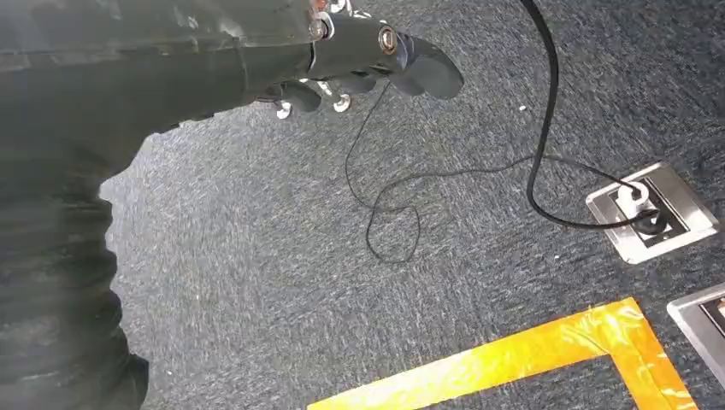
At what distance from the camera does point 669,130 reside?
0.520 metres

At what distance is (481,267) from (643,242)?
224mm

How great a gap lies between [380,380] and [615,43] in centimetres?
69.4

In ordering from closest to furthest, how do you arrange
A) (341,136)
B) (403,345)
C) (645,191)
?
(645,191)
(403,345)
(341,136)

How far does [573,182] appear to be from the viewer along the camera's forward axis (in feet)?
1.861

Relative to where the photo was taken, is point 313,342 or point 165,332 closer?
point 313,342

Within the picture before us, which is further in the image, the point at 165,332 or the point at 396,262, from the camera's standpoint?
the point at 165,332

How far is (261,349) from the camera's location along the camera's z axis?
818 millimetres

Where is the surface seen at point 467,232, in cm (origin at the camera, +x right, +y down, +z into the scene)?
(17.1, 4.5, 63.6)

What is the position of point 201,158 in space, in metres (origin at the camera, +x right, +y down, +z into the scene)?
(-0.533, -0.154, 1.160)

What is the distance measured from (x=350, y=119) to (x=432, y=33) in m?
0.262

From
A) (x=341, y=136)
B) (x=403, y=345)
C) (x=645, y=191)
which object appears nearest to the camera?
(x=645, y=191)

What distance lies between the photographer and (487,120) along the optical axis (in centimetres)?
67.7

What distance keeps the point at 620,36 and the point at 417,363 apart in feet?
2.098

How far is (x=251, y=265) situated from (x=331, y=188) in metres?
0.287

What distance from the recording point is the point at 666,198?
0.493m

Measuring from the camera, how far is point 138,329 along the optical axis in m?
1.092

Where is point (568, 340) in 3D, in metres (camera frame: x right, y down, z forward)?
(0.279, 0.187, 0.508)

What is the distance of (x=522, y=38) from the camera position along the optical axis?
0.690 m

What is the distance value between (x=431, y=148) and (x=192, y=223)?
763 millimetres

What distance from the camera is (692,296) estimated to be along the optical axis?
452 mm

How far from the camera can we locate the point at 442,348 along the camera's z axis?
60.2 cm

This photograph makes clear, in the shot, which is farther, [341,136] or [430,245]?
[341,136]
